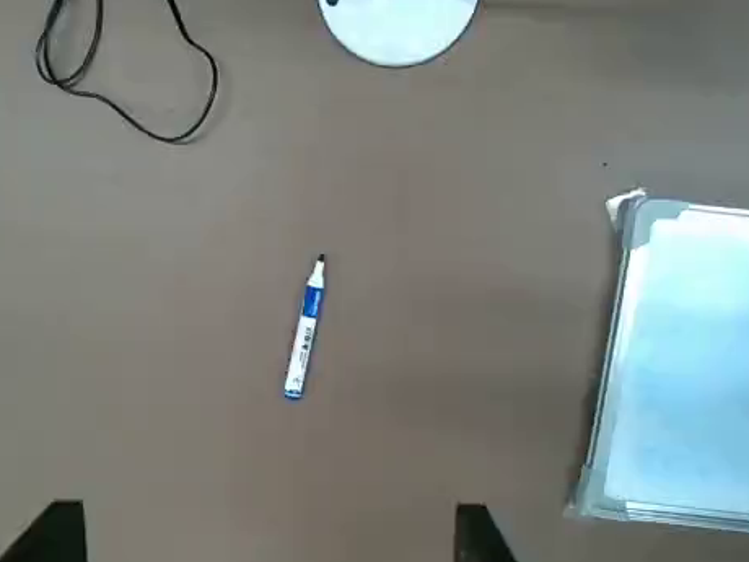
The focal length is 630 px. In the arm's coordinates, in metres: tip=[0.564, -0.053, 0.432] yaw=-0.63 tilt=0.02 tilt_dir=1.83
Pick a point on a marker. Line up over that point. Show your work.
Marker: pixel (305, 331)
Spot straight below the gripper: (313, 312)
Error right in the image ≈ -0.008 m
Error up in the image ≈ -0.018 m
Image right, in the arm's axes = (cos(yaw), sin(yaw)) = (cos(-0.63), sin(-0.63)) = (0.808, -0.589)
Image up, in the arm's axes = (-sin(yaw), cos(yaw)) = (0.589, 0.808)
Move = error right × image right + error up × image up = -0.008 × (0.808, -0.589) + (-0.018) × (0.589, 0.808) = (-0.017, -0.010) m
Target = tip + move = (0.564, -0.053) + (-0.017, -0.010) = (0.547, -0.063) m
Length of the move = √((-0.017)² + (-0.010)²) = 0.01972 m
Lined up before the move (within 0.02 m)? 0.01972 < 0.02, so yes
